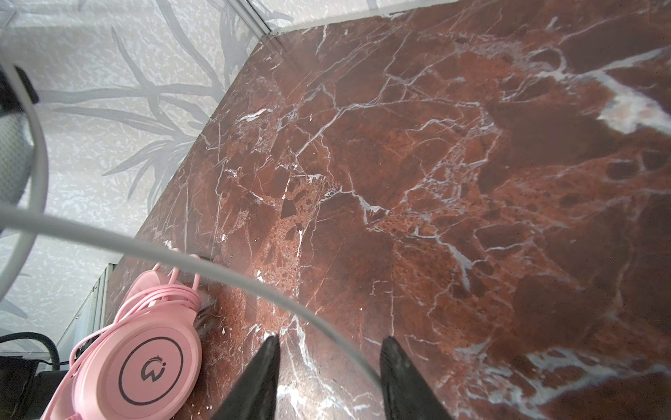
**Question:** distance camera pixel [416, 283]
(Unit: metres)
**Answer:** ~0.167 metres

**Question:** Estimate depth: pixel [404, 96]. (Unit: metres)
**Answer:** ~0.238 metres

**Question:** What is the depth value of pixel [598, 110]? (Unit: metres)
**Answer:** ~0.142 metres

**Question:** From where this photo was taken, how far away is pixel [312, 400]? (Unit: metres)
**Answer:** ~0.179 metres

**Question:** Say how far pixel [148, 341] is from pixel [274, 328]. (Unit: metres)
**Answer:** ~0.126 metres

